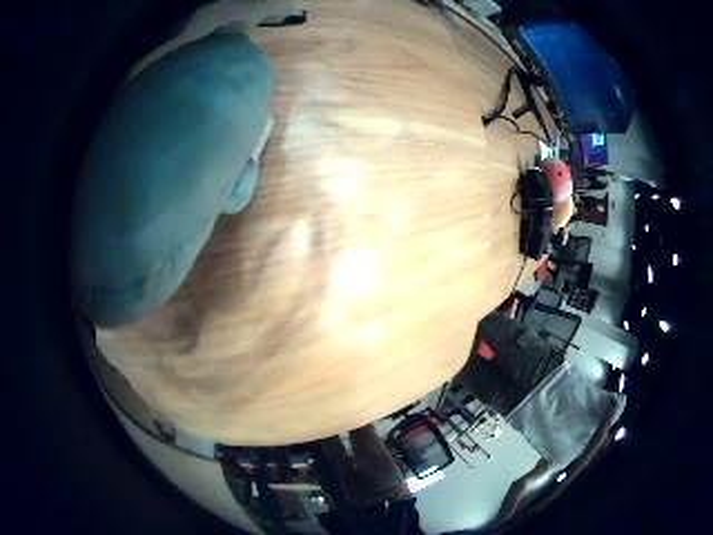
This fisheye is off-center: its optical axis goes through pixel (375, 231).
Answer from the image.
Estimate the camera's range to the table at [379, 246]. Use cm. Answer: 10.8 cm
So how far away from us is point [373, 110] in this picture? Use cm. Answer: 8.7 cm
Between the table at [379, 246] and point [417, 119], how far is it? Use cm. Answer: 9.6 cm
